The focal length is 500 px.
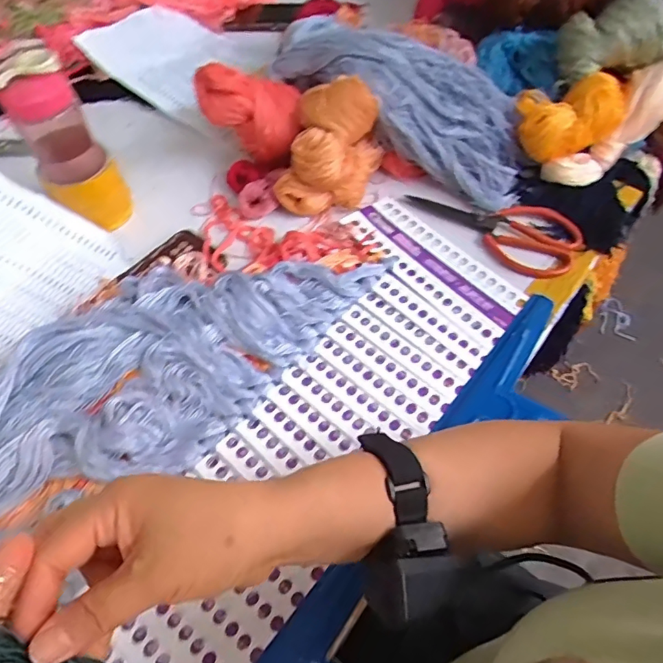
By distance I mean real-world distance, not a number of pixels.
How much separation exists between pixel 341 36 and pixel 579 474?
0.552 m

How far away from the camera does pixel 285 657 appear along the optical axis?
38.1 centimetres

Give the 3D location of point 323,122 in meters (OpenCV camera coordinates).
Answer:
(-0.009, -0.239, 0.576)

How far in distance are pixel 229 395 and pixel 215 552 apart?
240mm

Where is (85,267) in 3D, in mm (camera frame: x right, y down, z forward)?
(-289, -76, 591)

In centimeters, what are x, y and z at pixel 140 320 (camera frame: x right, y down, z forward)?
(-18.2, -1.1, 48.2)

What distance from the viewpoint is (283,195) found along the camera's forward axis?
23.83 inches

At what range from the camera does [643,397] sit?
3.787 ft

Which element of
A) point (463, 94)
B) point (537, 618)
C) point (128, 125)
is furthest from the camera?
point (128, 125)

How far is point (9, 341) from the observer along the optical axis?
0.536 m

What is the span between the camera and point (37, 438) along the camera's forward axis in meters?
0.426

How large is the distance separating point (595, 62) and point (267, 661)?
712mm

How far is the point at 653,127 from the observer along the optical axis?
0.612 meters

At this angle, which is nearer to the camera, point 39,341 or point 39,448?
point 39,448

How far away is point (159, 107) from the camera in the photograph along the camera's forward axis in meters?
0.733

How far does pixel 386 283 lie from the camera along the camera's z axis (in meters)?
0.560

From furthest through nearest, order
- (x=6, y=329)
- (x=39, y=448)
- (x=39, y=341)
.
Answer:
(x=6, y=329) > (x=39, y=341) > (x=39, y=448)

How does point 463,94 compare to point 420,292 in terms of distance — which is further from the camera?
point 463,94

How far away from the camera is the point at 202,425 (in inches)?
18.13

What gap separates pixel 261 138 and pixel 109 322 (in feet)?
0.938

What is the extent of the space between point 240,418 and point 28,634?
25.5 centimetres

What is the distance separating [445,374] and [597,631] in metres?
0.280
